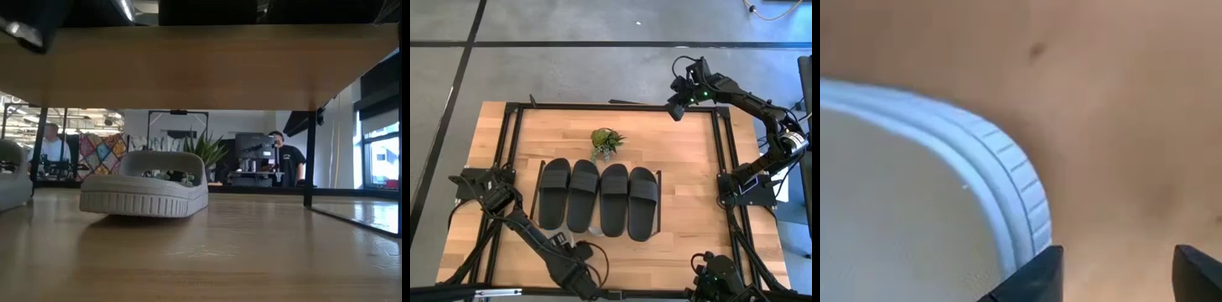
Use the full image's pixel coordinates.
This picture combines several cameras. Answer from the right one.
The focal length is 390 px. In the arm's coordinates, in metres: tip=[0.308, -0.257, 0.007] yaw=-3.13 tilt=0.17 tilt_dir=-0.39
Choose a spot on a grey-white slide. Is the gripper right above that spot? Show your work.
Grey-white slide: pixel (862, 202)
Going straight down, the gripper lands at: (1110, 245)
Gap right in the picture ≈ -0.084 m
Gap up in the picture ≈ 0.010 m
Picture right, in the arm's axes = (cos(yaw), sin(yaw)) = (cos(-3.13), sin(-3.13)) = (-1.000, -0.012)
Picture up, in the arm's axes = (-sin(yaw), cos(yaw)) = (0.012, -1.000)
Move = gap right × picture right + gap up × picture up = -0.084 × (-1.000, -0.012) + 0.010 × (0.012, -1.000) = (0.084, -0.009) m
Goal = tip + move = (0.308, -0.257) + (0.084, -0.009) = (0.392, -0.266) m
Distance to move = √(0.084² + (-0.009)²) = 0.084 m
Lined up (within 0.02 m)? 0.084 ≥ 0.02, so no
